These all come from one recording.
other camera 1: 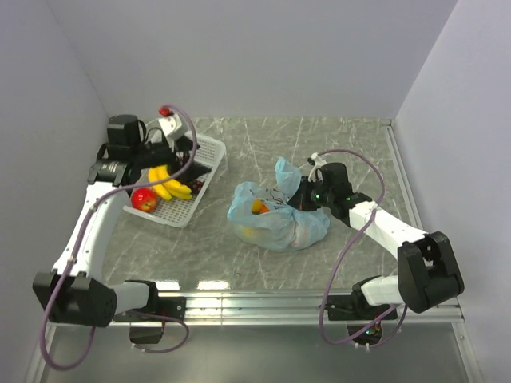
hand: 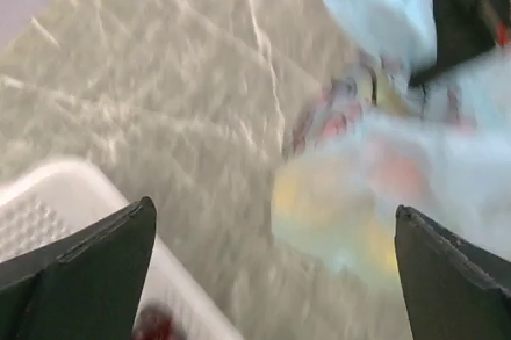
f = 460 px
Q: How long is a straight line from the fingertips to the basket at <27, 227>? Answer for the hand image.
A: The basket at <27, 227> is located 31.9 centimetres from the end effector's fingertips.
